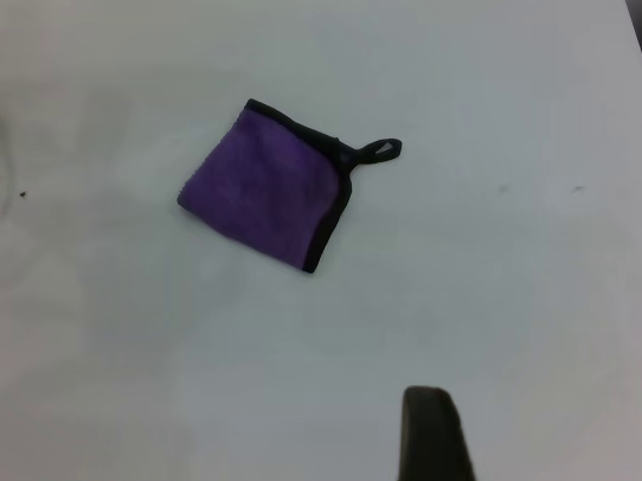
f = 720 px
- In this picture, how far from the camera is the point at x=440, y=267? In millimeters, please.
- The depth is 534 millimeters.
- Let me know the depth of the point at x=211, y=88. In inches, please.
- The point at x=211, y=88 sits about 24.1 inches away.
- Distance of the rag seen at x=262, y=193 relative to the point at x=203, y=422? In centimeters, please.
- Straight line: 17.7 centimeters.
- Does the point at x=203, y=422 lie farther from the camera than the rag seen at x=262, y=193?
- nope
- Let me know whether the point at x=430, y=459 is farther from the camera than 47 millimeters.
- yep
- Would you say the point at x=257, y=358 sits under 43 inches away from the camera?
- yep
